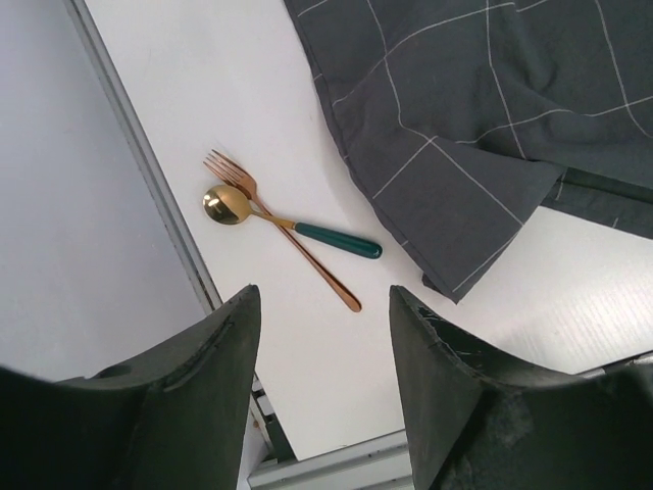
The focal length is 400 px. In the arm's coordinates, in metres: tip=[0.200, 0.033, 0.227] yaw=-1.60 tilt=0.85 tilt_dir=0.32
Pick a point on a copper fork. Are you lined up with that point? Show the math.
Copper fork: at (225, 168)
Spot straight below the gripper: (410, 248)
Gap right in the image ≈ -0.193 m
Gap up in the image ≈ 0.074 m
Image right, in the arm's axes = (cos(yaw), sin(yaw)) = (cos(-1.60), sin(-1.60)) = (-0.029, -1.000)
Image up, in the arm's axes = (-sin(yaw), cos(yaw)) = (1.000, -0.029)
Move = gap right × image right + gap up × image up = -0.193 × (-0.029, -1.000) + 0.074 × (1.000, -0.029) = (0.080, 0.191) m
New position = tip + move = (0.200, 0.033) + (0.080, 0.191) = (0.280, 0.224) m
Length of the move = √(0.080² + 0.191²) = 0.207 m
Lined up (within 0.02 m)? 0.207 ≥ 0.02, so no
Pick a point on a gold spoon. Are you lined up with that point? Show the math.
Gold spoon: at (228, 206)
Spot straight below the gripper: (410, 248)
Gap right in the image ≈ -0.178 m
Gap up in the image ≈ 0.036 m
Image right, in the arm's axes = (cos(yaw), sin(yaw)) = (cos(-1.60), sin(-1.60)) = (-0.029, -1.000)
Image up, in the arm's axes = (-sin(yaw), cos(yaw)) = (1.000, -0.029)
Move = gap right × image right + gap up × image up = -0.178 × (-0.029, -1.000) + 0.036 × (1.000, -0.029) = (0.041, 0.177) m
New position = tip + move = (0.200, 0.033) + (0.041, 0.177) = (0.241, 0.210) m
Length of the move = √(0.041² + 0.177²) = 0.182 m
Lined up (within 0.02 m)? 0.182 ≥ 0.02, so no
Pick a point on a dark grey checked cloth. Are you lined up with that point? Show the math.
Dark grey checked cloth: at (474, 112)
Spot straight below the gripper: (410, 248)
Gap right in the image ≈ 0.047 m
Gap up in the image ≈ 0.108 m
Image right, in the arm's axes = (cos(yaw), sin(yaw)) = (cos(-1.60), sin(-1.60)) = (-0.029, -1.000)
Image up, in the arm's axes = (-sin(yaw), cos(yaw)) = (1.000, -0.029)
Move = gap right × image right + gap up × image up = 0.047 × (-0.029, -1.000) + 0.108 × (1.000, -0.029) = (0.107, -0.050) m
New position = tip + move = (0.200, 0.033) + (0.107, -0.050) = (0.307, -0.017) m
Length of the move = √(0.107² + (-0.050)²) = 0.118 m
Lined up (within 0.02 m)? 0.118 ≥ 0.02, so no
